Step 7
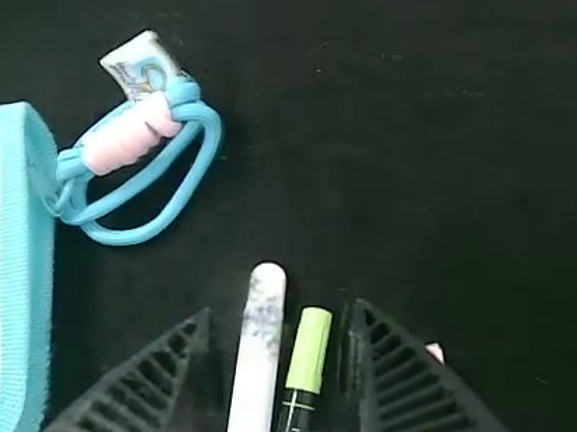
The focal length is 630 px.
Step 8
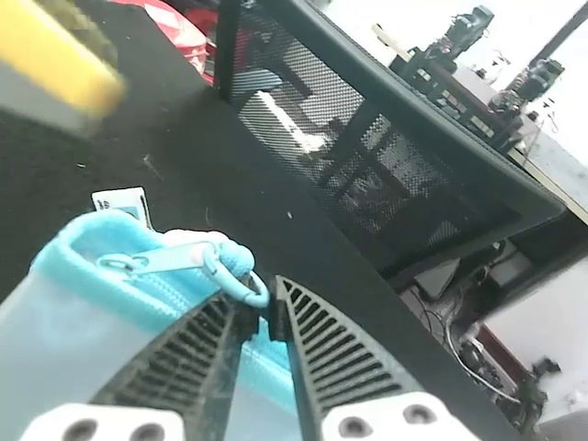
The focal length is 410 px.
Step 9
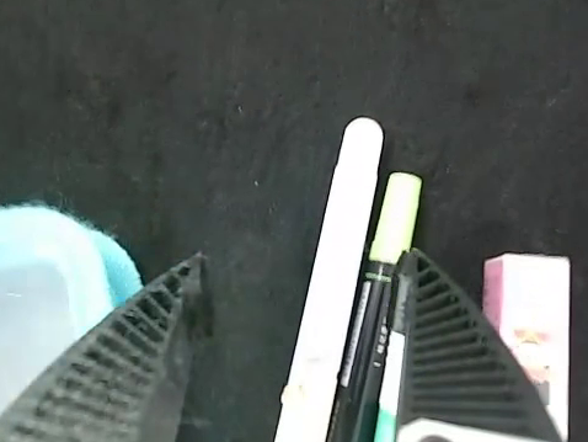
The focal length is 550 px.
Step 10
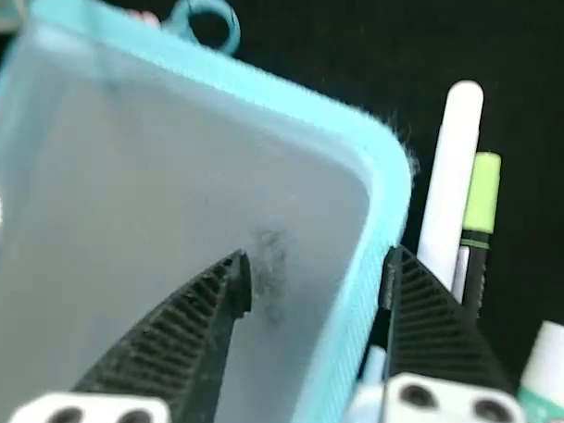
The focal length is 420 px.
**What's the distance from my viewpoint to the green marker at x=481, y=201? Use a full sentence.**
As far as I can tell, the green marker at x=481, y=201 is 15.3 centimetres from the camera.

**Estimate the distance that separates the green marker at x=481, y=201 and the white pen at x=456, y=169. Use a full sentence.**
The distance separating the green marker at x=481, y=201 and the white pen at x=456, y=169 is roughly 1.5 centimetres.

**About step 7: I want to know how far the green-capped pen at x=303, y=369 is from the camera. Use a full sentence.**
The z-distance from the camera to the green-capped pen at x=303, y=369 is 18.8 centimetres.

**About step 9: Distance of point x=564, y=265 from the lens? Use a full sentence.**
From the lens, point x=564, y=265 is about 13.8 centimetres away.

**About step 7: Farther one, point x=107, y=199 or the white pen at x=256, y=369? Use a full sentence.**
Comparing how far point x=107, y=199 and the white pen at x=256, y=369 are from the camera, the farther is point x=107, y=199.

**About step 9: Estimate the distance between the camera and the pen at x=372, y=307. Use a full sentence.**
Measured from the camera, the pen at x=372, y=307 is 15.0 centimetres away.

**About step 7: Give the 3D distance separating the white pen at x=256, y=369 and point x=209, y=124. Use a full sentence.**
Measured point to point, the white pen at x=256, y=369 and point x=209, y=124 are 8.6 centimetres apart.

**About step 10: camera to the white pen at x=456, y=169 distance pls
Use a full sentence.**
As far as I can tell, the white pen at x=456, y=169 is 15.1 centimetres from the camera.

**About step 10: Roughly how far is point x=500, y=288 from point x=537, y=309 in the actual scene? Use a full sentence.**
Point x=500, y=288 and point x=537, y=309 are 1.5 centimetres apart.

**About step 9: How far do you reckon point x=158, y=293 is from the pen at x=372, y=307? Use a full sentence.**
The straight-line distance between point x=158, y=293 and the pen at x=372, y=307 is 5.9 centimetres.

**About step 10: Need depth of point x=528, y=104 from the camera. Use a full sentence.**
Looking through the camera, point x=528, y=104 is about 16.4 centimetres away.

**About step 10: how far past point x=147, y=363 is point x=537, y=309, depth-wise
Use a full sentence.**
Relative to the camera, point x=537, y=309 is deeper than point x=147, y=363 by 7.5 centimetres.

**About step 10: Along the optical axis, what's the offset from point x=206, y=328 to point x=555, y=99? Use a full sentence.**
Relative to point x=206, y=328, point x=555, y=99 is further back by 7.3 centimetres.

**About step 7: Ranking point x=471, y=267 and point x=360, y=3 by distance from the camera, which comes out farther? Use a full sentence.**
Comparing how far point x=471, y=267 and point x=360, y=3 are from the camera, the farther is point x=360, y=3.

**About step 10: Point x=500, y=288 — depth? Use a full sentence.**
The camera depth at point x=500, y=288 is 15.7 centimetres.

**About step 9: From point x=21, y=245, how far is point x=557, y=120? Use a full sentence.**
In the real scene, point x=21, y=245 and point x=557, y=120 are separated by 16.3 centimetres, point to point.

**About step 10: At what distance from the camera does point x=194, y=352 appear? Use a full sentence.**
Seen from the camera, point x=194, y=352 lies at a depth of 8.4 centimetres.

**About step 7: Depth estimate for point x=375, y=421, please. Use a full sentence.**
From where the picture was taken, point x=375, y=421 is about 10.0 centimetres away.

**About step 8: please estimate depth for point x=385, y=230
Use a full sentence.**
The z-distance from the camera to point x=385, y=230 is 53.8 centimetres.

